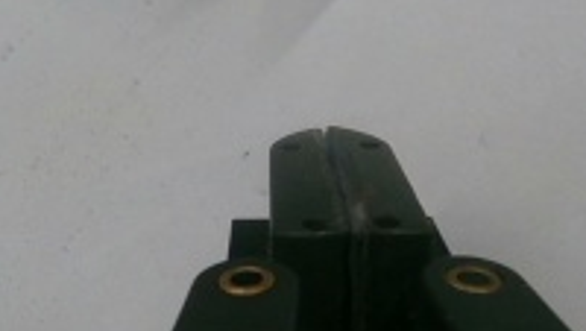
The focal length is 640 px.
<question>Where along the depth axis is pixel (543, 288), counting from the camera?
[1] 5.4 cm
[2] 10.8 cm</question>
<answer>2</answer>
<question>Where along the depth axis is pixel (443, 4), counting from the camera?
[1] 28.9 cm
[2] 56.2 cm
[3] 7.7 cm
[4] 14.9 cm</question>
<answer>4</answer>
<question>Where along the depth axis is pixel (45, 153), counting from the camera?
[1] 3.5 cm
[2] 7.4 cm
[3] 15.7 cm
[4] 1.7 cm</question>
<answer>3</answer>
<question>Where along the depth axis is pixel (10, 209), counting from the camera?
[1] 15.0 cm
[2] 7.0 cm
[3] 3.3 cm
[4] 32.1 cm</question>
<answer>1</answer>
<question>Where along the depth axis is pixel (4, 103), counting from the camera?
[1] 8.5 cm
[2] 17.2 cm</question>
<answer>2</answer>
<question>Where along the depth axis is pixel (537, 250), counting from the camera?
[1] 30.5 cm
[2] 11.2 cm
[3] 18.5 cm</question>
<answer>2</answer>
